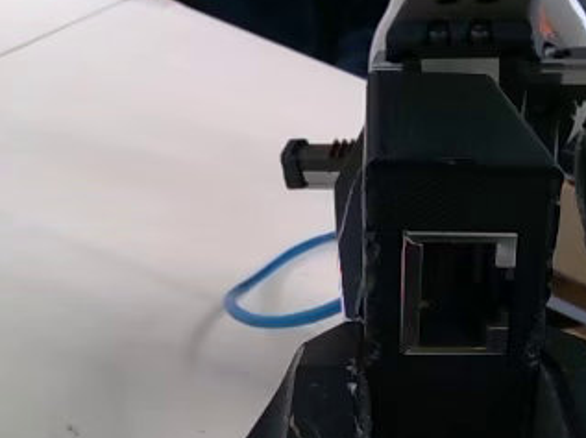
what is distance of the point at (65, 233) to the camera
357 mm
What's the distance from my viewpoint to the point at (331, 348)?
87 mm
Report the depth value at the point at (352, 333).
90 mm
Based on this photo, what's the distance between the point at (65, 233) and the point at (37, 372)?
96 mm
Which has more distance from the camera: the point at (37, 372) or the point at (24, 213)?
The point at (24, 213)
